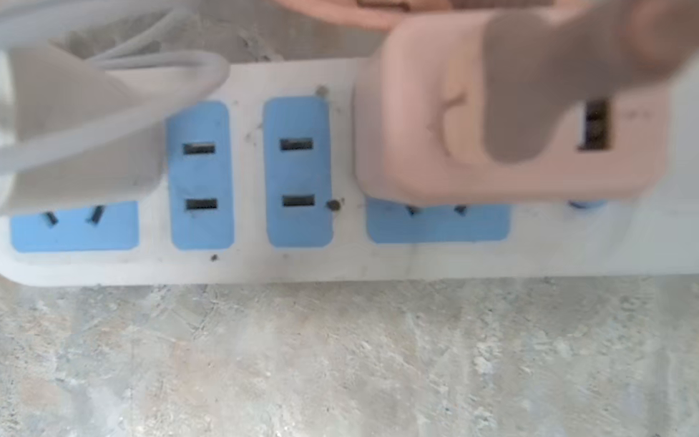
> Please identify which of the pink charger at <480, 125> and pixel <70, 306> is nearest the camera.
The pink charger at <480, 125>, it seems.
> How far is pixel <74, 435> to the pink charger at <480, 125>? Roughly is fine.
approx 153 millimeters
> Does the camera see pixel <74, 435> from a shorter distance than pixel <103, 273>?
no
> Pixel <452, 410> is how far from the camera? Roughly is fine.
It's about 153 millimeters away.
> Depth to pixel <30, 366>, please. Roughly is fine.
143 millimeters or so.
> Say the depth of pixel <514, 347>. Roughly is fine.
Looks like 153 millimeters.
> Guess how far pixel <249, 394> is from the lens. Roughly is fine.
That's 149 millimeters.
